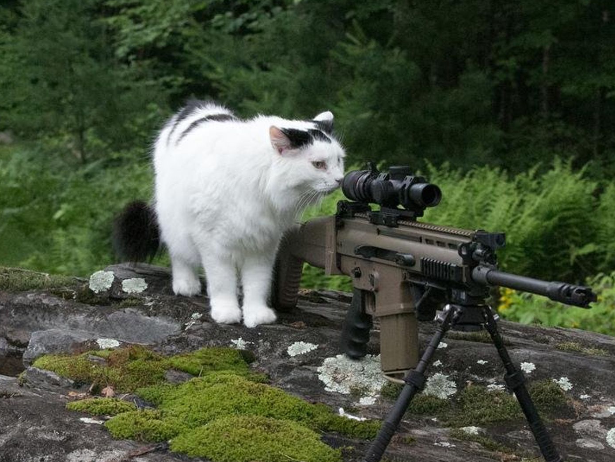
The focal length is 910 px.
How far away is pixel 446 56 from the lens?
12.4m

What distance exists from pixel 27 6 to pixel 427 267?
974 cm

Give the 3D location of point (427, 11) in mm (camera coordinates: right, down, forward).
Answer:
(1572, -2856, 11806)

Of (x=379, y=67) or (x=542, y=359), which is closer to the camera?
(x=542, y=359)

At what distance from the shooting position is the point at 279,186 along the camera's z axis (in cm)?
447

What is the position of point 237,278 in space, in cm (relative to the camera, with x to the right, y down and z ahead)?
(-38, 26, 497)

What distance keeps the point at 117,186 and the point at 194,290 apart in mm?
5741

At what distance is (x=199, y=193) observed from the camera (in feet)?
15.5

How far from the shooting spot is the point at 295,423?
140 inches

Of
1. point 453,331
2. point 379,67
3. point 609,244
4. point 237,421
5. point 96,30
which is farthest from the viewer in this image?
point 96,30

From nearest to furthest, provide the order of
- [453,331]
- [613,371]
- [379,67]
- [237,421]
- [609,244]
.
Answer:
1. [237,421]
2. [613,371]
3. [453,331]
4. [609,244]
5. [379,67]

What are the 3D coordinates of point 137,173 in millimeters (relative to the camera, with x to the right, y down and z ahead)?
(-2070, -702, 11139)

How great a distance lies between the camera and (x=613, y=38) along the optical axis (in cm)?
1252

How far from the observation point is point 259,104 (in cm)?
1070

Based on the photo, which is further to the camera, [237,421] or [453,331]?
[453,331]

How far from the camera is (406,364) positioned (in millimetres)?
3903

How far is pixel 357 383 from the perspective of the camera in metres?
4.12

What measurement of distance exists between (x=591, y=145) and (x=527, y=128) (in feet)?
3.20

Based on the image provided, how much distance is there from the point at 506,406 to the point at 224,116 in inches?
92.2

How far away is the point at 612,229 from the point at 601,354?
189 inches

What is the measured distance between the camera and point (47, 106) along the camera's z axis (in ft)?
37.6

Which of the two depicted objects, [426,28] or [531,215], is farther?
[426,28]

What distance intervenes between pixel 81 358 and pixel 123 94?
8504mm
